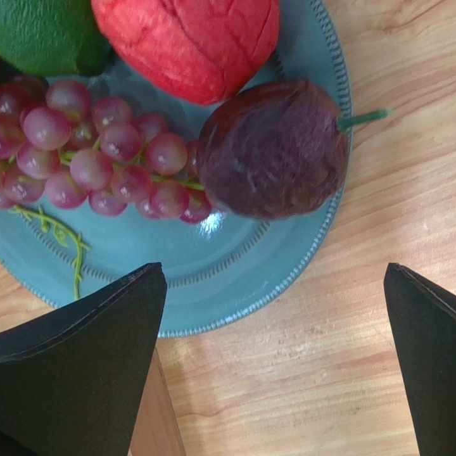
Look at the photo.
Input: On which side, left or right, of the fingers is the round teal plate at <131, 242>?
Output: left
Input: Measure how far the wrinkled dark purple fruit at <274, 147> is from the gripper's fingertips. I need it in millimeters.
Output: 45 millimeters
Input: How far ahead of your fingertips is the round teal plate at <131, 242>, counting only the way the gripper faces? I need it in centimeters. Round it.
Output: 6 centimeters
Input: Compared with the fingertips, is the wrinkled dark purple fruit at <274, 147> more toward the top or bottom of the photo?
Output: top
